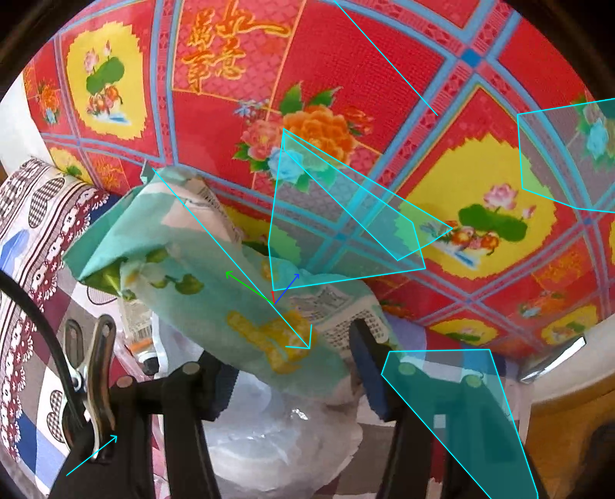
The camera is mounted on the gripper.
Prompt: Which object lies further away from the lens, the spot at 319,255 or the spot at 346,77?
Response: That's the spot at 319,255.

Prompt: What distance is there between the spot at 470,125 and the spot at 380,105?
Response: I'd say 1.9 inches.

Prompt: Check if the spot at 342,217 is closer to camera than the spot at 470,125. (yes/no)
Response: no

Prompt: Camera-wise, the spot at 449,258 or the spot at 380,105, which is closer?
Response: The nearer one is the spot at 380,105.

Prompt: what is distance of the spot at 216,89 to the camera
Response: Depth: 3.9 inches.

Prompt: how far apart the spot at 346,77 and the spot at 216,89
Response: Roughly 2.8 inches in a straight line.

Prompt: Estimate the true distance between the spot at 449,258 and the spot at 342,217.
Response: Best guess: 3.6 inches.

